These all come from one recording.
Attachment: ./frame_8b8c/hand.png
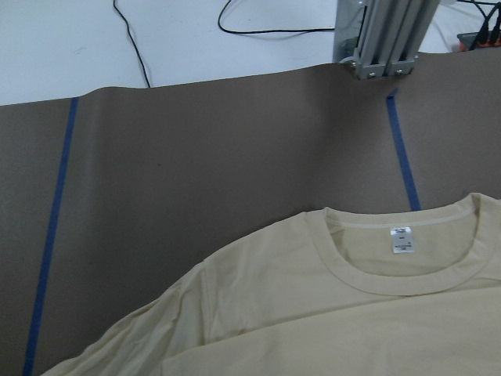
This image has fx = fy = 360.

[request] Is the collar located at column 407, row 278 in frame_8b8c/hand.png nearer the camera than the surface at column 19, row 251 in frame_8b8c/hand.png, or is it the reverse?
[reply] collar located at column 407, row 278 in frame_8b8c/hand.png
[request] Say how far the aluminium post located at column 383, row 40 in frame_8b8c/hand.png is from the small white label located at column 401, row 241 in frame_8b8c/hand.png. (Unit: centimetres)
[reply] 21.4
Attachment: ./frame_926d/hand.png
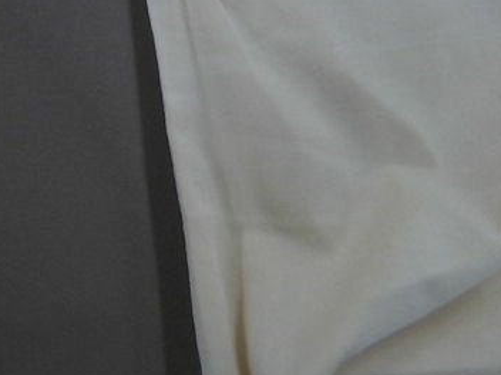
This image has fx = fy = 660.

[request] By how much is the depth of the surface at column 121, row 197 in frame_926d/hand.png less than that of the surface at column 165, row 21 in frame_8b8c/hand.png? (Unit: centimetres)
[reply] 50.1
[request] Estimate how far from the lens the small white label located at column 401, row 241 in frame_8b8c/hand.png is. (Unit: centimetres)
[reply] 36.4
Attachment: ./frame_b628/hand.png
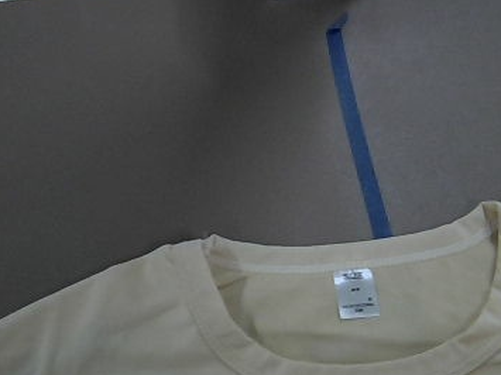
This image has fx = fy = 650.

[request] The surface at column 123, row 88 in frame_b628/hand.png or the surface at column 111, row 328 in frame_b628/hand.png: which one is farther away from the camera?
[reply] surface at column 123, row 88 in frame_b628/hand.png
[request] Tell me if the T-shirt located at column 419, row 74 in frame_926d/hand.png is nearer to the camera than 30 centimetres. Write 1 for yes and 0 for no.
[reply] 1
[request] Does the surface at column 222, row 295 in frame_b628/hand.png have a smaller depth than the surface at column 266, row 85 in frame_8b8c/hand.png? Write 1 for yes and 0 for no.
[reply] 1
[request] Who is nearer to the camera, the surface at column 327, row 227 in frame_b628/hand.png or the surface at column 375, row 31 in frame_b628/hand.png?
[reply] surface at column 327, row 227 in frame_b628/hand.png
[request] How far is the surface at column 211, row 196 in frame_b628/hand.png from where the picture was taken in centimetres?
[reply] 36.9
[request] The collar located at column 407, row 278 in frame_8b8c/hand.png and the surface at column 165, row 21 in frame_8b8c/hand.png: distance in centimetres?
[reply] 59.8
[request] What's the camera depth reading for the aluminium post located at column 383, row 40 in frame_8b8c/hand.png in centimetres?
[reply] 39.0
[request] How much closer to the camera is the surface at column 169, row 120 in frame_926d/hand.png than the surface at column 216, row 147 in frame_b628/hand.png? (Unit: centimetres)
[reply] 21.0
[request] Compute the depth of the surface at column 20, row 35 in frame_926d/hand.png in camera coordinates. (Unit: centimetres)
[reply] 16.6
